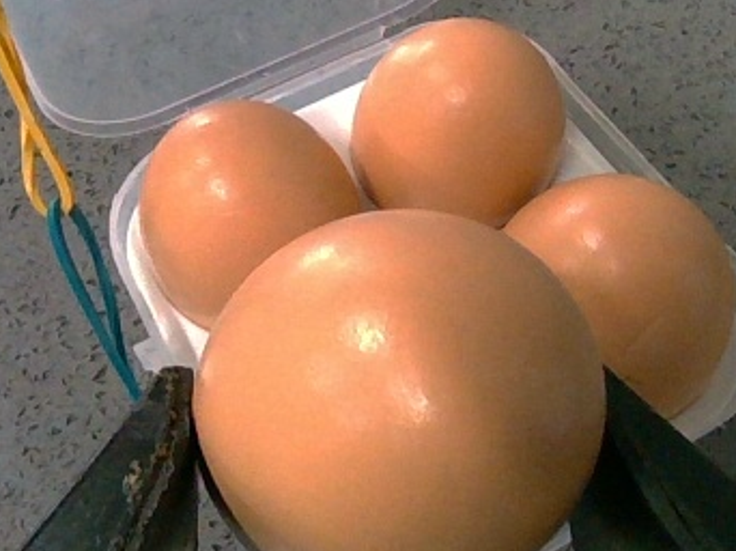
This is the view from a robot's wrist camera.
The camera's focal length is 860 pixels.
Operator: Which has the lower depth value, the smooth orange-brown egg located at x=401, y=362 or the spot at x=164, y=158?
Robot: the smooth orange-brown egg located at x=401, y=362
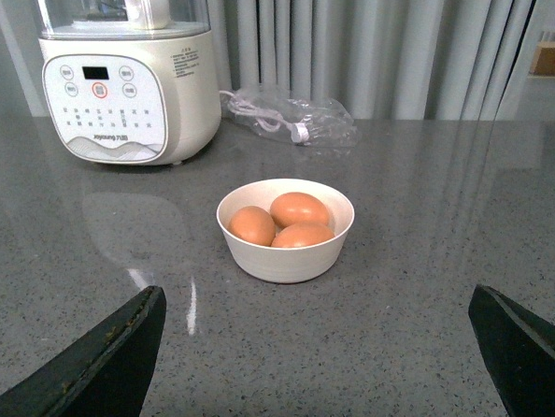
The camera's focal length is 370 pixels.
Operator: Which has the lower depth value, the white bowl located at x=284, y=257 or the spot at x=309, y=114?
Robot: the white bowl located at x=284, y=257
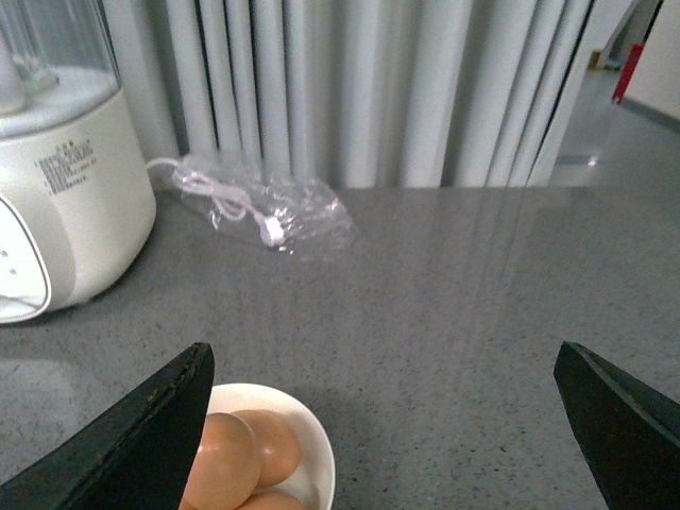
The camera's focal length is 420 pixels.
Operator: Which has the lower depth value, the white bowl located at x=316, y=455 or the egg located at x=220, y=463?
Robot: the egg
